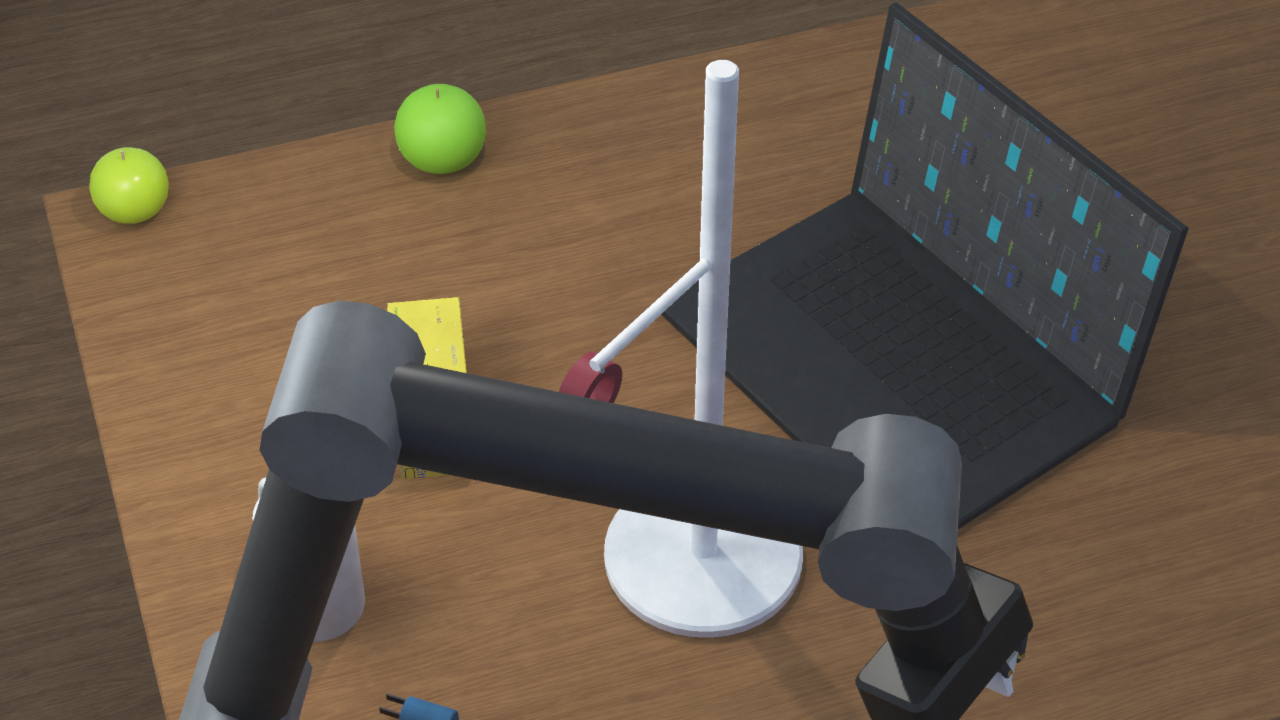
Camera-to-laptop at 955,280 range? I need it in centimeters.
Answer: 212 cm
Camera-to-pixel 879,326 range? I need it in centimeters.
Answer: 208 cm
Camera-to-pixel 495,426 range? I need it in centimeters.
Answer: 139 cm
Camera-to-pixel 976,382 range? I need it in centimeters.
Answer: 204 cm
